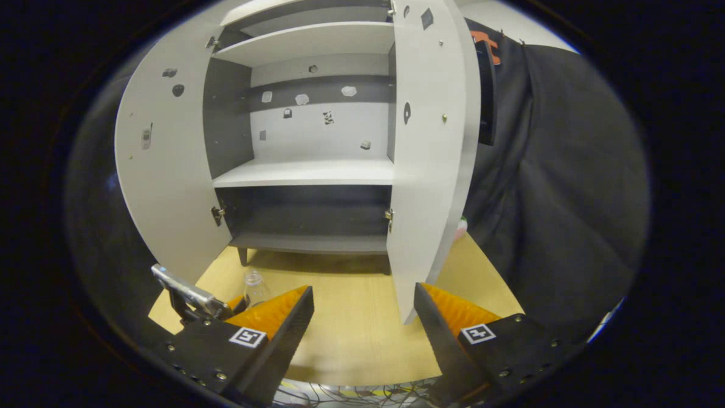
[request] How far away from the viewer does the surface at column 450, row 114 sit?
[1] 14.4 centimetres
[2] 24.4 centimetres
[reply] 1
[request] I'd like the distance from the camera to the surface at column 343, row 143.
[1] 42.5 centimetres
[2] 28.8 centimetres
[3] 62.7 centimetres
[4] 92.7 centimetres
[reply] 3
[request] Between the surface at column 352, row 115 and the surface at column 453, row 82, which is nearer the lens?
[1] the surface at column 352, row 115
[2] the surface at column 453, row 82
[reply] 2
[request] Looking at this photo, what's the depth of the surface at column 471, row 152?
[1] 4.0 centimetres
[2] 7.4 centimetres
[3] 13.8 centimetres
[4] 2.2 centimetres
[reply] 3
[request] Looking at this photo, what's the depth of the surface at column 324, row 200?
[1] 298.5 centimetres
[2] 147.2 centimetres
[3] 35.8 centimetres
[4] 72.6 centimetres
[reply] 4
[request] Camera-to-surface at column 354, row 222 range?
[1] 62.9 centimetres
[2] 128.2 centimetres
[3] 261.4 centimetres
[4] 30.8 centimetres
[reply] 1
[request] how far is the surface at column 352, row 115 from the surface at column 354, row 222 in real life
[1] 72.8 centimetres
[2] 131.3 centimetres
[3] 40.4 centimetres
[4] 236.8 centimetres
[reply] 3
